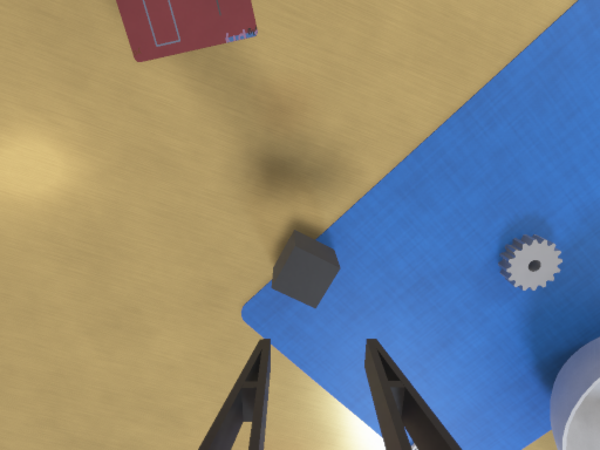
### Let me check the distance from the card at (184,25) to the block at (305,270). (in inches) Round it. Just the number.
7

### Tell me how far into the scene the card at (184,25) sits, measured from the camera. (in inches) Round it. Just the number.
10

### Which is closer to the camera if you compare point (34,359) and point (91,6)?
point (91,6)

